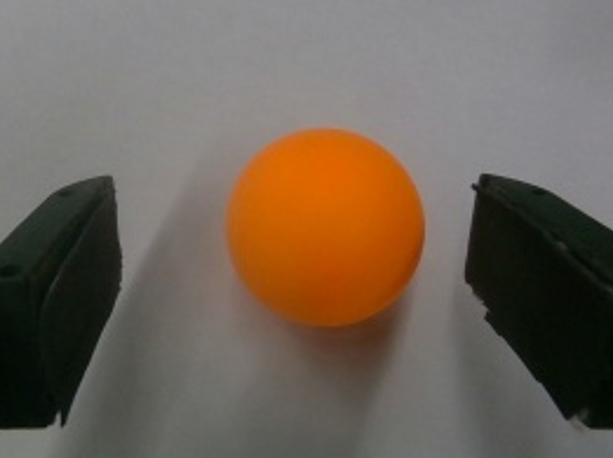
* **gripper opening for the orange ball at pixel column 327, row 217:** 3.8cm.
